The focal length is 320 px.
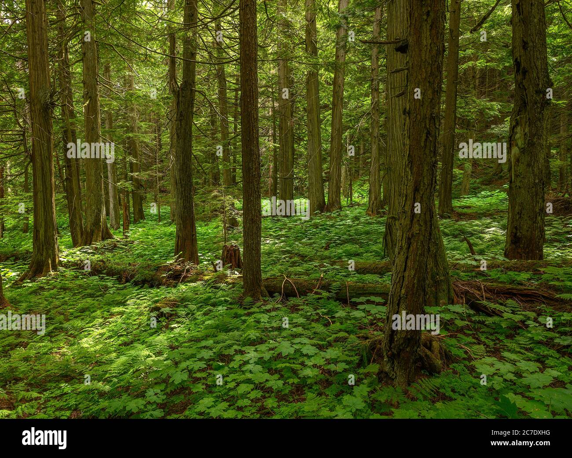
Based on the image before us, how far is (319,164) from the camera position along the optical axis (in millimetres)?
14453

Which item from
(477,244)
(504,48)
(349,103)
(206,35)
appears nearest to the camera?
(477,244)

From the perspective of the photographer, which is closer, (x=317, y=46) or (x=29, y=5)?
(x=29, y=5)

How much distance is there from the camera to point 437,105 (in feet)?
9.93

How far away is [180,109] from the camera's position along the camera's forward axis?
822 centimetres

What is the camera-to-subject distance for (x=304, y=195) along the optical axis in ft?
82.5

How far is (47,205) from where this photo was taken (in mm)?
8891

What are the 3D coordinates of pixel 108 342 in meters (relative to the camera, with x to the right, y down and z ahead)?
(-2.93, 1.87, 5.25)

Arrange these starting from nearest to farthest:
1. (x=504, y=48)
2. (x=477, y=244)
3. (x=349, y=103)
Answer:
1. (x=477, y=244)
2. (x=504, y=48)
3. (x=349, y=103)

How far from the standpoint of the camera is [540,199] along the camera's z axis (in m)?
6.09

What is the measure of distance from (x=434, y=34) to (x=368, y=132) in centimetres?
1745

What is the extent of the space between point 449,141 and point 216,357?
34.0 ft

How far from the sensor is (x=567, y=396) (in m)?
2.89

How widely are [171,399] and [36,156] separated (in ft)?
28.2

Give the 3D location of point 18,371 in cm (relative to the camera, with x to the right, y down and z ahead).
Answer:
(-377, 201, 449)

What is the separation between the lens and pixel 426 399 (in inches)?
121

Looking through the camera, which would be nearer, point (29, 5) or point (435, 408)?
point (435, 408)

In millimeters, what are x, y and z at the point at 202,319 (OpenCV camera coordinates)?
(-1440, 1553, 5469)

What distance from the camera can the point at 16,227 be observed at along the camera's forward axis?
19.6 meters

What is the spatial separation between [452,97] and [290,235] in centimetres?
713

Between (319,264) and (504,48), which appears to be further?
(504,48)

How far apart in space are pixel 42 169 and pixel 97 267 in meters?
3.09

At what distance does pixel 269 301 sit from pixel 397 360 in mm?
2926
